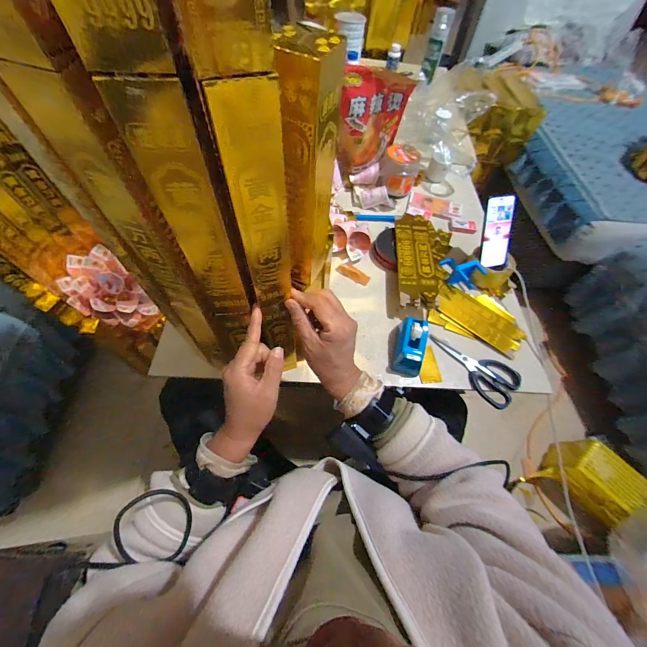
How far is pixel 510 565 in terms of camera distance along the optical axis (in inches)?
8.76

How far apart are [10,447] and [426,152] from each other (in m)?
1.365

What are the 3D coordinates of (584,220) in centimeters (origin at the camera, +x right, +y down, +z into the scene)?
(89.1, -35.2, 98.2)

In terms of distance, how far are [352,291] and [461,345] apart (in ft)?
0.876

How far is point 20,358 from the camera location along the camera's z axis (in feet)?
2.401

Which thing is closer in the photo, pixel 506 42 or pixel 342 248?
pixel 342 248

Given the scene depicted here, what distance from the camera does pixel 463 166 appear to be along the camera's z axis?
2.775 feet

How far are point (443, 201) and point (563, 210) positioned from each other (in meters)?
0.592

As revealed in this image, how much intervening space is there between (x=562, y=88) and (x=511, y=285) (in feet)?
4.197

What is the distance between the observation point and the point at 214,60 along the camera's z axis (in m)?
0.148

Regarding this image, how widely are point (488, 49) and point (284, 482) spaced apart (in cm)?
250.3

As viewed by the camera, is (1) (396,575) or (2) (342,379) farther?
(2) (342,379)

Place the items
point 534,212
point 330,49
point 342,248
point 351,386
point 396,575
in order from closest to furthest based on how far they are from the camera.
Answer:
1. point 330,49
2. point 396,575
3. point 351,386
4. point 342,248
5. point 534,212

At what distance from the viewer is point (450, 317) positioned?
2.084 feet

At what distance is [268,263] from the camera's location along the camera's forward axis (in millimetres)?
293

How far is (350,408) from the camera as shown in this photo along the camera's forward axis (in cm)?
37.5

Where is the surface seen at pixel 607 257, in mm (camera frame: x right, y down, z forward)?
(1115, -261, 1129)

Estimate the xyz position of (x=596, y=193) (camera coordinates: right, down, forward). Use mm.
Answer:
(1028, -490, 1083)

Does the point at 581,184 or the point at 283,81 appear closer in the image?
the point at 283,81

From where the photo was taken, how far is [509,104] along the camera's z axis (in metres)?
1.099

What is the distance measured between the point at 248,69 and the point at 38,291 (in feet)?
2.730

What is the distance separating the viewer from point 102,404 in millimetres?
961

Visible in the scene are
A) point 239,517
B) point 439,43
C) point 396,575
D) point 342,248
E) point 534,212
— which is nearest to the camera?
point 396,575
